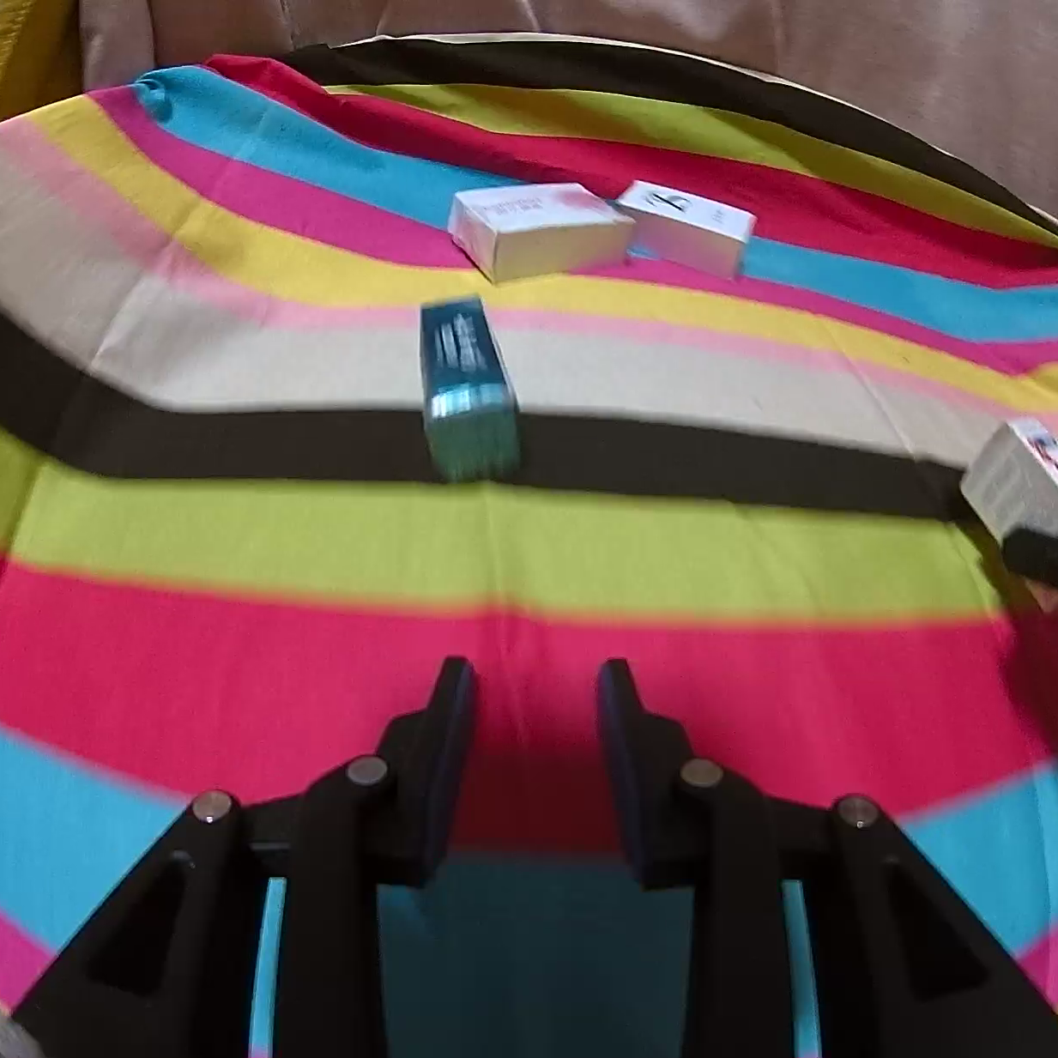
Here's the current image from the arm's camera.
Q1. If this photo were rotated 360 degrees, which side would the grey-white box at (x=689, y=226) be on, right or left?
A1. right

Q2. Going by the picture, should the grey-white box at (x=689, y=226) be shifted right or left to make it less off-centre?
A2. left

